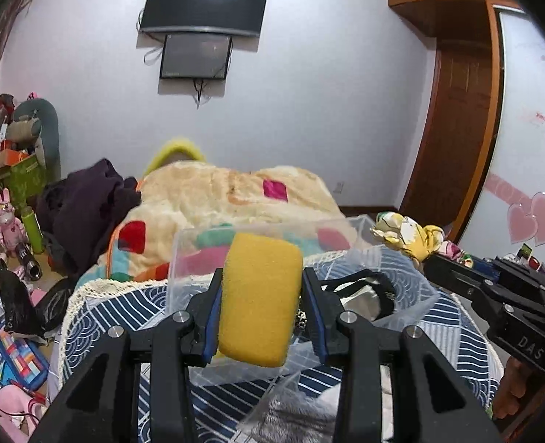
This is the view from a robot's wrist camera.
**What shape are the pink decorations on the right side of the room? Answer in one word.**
Hearts

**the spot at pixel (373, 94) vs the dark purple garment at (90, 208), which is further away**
The spot at pixel (373, 94) lies farther out.

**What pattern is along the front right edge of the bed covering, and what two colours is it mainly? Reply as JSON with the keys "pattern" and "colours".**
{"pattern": "striped", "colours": ["navy", "white"]}

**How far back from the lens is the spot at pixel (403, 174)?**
Approximately 2089 millimeters.

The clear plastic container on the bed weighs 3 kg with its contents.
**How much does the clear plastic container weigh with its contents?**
The clear plastic container weighs 3 kg with its contents.

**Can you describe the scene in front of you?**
I'm looking at a bedroom with a bed against a pale wall and a dark screen mounted above it. A clear plastic container holding a few items sits on the bed, and my black gripper is in front of it with a yellow block between its fingers. There is a pile of toys and other belongings on the left, and a brown wooden door on the right.

